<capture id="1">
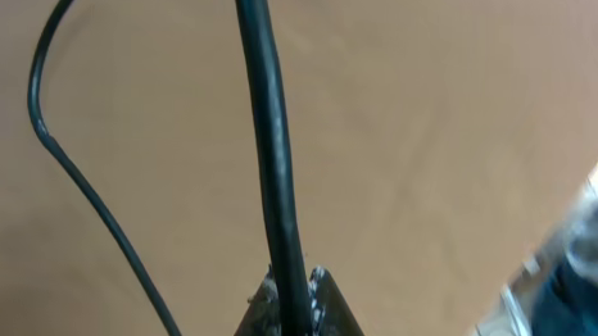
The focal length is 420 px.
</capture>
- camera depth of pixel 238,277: 340 millimetres
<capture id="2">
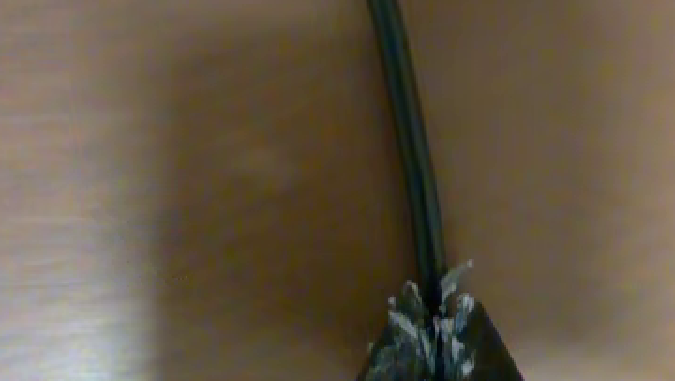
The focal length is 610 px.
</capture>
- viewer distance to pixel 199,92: 97 millimetres
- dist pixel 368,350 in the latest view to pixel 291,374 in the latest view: 13 millimetres
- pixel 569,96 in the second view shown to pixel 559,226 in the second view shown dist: 22 millimetres
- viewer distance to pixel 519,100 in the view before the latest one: 234 millimetres
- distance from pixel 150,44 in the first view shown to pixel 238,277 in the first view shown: 197 millimetres
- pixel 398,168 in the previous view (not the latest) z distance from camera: 265 millimetres
